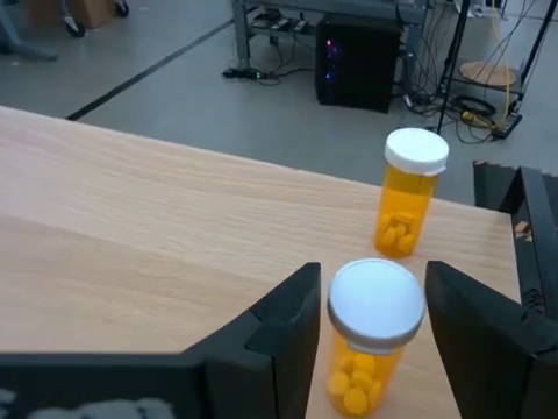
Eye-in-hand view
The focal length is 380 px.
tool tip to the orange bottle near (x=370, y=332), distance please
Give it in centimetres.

about 2.6 cm

